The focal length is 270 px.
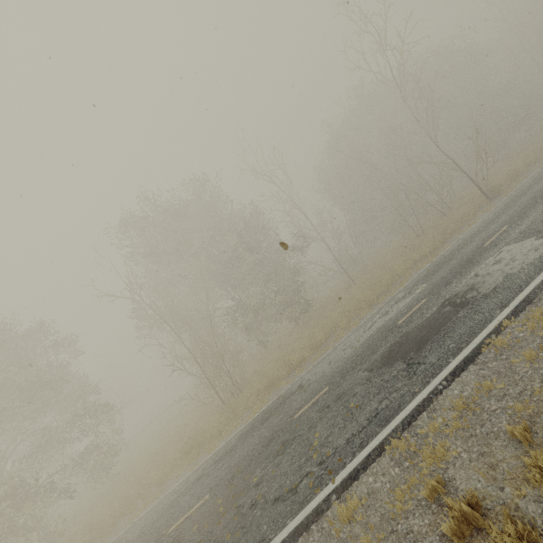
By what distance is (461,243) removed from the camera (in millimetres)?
13461

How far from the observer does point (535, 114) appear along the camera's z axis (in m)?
30.5

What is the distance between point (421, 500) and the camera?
426 centimetres

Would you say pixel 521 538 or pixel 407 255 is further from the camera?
pixel 407 255

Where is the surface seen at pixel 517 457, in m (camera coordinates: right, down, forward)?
(3.50, 2.65, 3.87)

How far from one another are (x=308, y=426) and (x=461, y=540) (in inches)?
194

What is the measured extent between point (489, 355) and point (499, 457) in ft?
8.26

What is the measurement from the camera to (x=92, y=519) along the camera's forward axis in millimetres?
15680

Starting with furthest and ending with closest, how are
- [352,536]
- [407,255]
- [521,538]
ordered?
[407,255], [352,536], [521,538]

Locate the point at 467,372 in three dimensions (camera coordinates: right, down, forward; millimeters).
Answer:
(4263, 2191, 5918)

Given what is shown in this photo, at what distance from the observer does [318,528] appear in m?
5.03

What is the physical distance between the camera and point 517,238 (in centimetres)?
948

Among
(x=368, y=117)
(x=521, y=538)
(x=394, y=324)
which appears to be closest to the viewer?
(x=521, y=538)

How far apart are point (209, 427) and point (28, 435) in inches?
472

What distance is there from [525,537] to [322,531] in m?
3.29

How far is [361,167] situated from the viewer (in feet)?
79.5

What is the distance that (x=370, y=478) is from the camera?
5.23m

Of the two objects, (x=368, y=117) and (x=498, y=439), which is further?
(x=368, y=117)

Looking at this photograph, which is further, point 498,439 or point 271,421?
point 271,421

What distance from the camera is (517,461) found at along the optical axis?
12.6 feet

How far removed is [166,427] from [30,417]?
461 inches

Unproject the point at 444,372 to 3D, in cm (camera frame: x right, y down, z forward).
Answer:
(395, 232, 621)
